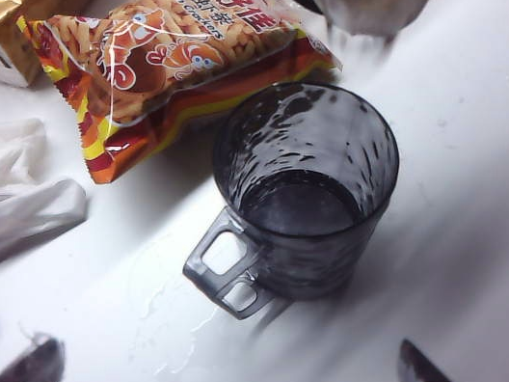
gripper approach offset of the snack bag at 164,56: 7.4 inches
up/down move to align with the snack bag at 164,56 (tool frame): 0.8 inches up
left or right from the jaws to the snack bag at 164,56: Left
